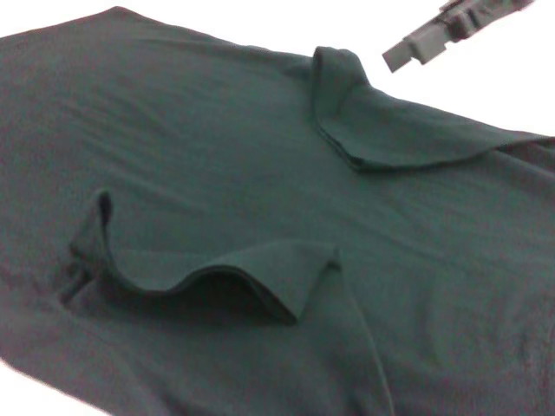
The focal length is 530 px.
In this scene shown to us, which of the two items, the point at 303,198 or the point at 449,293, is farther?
the point at 303,198

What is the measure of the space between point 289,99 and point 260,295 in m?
0.28

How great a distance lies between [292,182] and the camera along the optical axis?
409 mm

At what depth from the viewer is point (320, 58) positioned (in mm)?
517

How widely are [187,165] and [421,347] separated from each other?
0.773 feet

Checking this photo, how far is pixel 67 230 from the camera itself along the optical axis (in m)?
0.36

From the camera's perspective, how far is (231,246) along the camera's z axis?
0.34 metres

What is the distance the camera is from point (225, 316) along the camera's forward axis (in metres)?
0.29

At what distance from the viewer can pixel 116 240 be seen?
13.72 inches

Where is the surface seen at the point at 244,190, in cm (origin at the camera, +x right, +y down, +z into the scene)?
(-2.1, -1.6, 39.8)

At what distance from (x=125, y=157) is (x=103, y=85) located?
15.5 centimetres

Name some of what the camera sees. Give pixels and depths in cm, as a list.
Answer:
- shirt (218, 156): 44.0 cm

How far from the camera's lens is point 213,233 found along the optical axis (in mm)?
355

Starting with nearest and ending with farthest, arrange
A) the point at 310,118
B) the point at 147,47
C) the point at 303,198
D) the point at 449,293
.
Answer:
1. the point at 449,293
2. the point at 303,198
3. the point at 310,118
4. the point at 147,47

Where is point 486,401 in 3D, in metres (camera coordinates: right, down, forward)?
(0.102, 0.091, 0.254)

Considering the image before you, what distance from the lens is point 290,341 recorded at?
0.918 ft

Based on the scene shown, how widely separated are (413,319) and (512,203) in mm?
152

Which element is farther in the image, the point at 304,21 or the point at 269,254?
the point at 304,21
